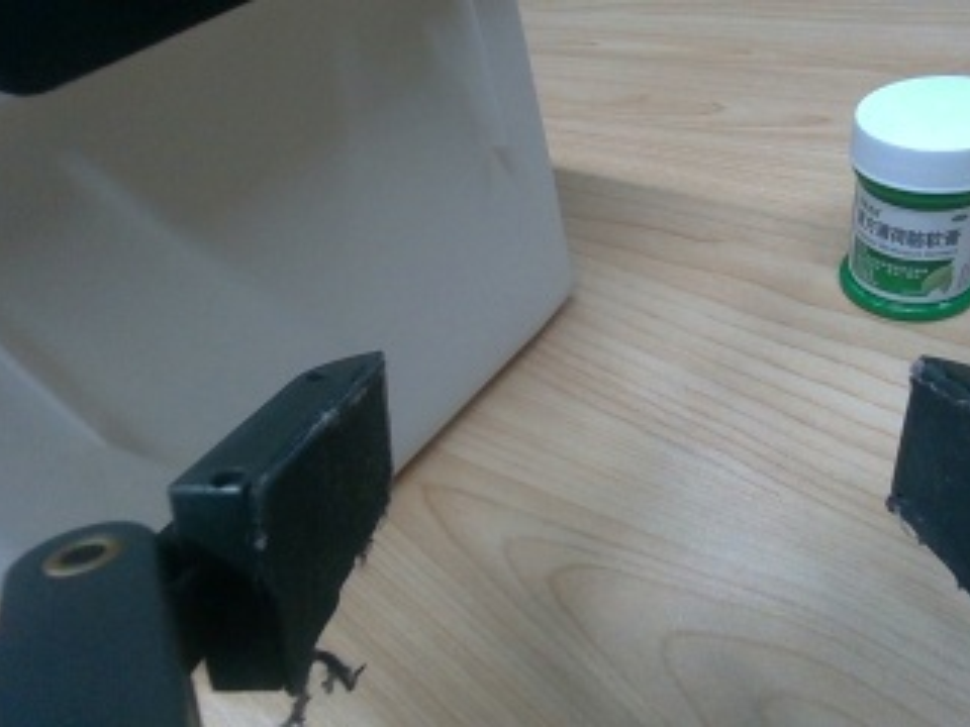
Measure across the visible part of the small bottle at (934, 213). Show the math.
Real size ≈ 6.4 cm
Edges: (923, 318), (949, 78)
Size in pixels = sqrt((949 - 923)^2 + (318 - 78)^2) = 241 px
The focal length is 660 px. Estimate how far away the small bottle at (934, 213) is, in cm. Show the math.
Depth = focal length * real size / size in pixels = 660 * 6.4 / 241 = 17.5 cm
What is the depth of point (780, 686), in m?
0.13
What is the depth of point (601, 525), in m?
0.16
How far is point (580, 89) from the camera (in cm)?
35.0
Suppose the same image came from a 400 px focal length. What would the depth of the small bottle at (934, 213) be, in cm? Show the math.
Depth = focal length * real size / size in pixels = 400 * 6.4 / 241 = 10.6 cm
